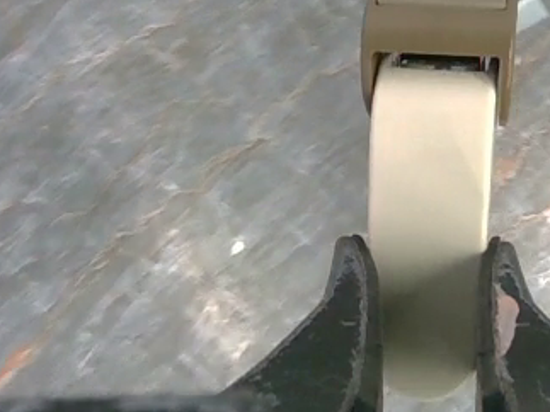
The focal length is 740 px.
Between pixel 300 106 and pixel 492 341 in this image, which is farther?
pixel 300 106

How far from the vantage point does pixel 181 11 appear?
285 mm

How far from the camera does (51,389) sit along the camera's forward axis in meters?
0.294

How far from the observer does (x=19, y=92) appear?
0.290 meters

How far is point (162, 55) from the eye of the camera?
28.6cm

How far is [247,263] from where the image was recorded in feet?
0.946

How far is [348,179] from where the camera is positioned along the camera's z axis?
0.933 feet

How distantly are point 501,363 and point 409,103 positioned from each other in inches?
2.08

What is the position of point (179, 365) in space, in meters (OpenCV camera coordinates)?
(-0.033, 0.059, 0.292)

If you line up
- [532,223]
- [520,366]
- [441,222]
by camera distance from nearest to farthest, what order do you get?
[520,366]
[441,222]
[532,223]

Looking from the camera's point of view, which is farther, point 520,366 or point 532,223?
point 532,223

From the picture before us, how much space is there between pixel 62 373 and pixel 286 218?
0.097m

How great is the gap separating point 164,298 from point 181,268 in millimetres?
13

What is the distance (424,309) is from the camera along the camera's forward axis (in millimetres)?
104

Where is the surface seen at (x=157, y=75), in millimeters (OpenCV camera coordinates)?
(-41, -48, 286)

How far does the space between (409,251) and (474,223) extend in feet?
0.040

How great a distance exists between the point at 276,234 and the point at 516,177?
9.6 cm

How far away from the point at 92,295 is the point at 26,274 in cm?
2.4

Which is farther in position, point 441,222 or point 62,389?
point 62,389

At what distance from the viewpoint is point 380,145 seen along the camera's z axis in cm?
12.5

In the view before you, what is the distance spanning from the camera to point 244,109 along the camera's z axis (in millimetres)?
285

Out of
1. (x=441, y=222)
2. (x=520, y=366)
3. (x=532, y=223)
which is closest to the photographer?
(x=520, y=366)

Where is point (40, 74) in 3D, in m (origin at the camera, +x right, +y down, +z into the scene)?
(-0.082, -0.048, 0.289)
